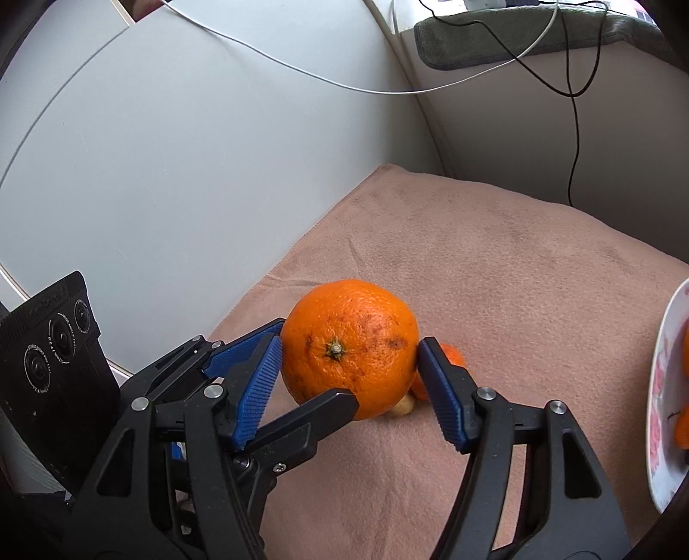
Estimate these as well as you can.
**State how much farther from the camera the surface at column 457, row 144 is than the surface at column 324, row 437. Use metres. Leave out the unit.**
0.313

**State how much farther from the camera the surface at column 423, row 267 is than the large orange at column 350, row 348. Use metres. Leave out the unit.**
0.133

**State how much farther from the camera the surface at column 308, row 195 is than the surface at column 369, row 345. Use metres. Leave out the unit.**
0.235

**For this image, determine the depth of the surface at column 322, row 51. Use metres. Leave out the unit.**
0.263

